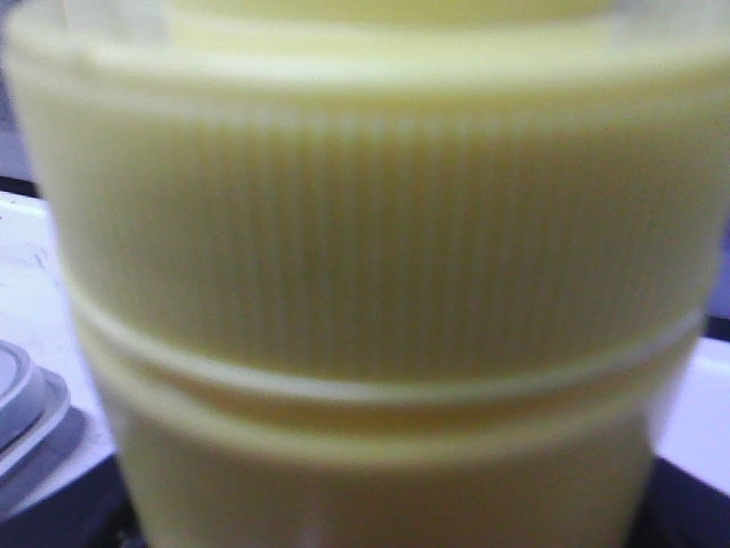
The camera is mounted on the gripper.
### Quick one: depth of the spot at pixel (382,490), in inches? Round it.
around 4 inches

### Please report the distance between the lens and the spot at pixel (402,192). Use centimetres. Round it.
around 13 centimetres

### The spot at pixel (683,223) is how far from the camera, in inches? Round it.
around 7 inches

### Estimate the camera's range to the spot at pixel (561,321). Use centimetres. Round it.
around 15 centimetres

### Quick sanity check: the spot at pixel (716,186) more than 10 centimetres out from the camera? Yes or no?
yes

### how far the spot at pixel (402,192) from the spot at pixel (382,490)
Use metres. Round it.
around 0.06 metres

